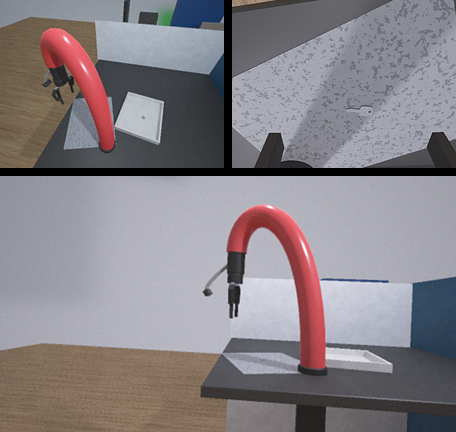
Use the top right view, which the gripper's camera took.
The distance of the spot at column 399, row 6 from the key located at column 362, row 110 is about 15cm.
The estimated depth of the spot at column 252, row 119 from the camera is 31cm.
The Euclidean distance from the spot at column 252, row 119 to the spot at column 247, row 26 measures 15cm.
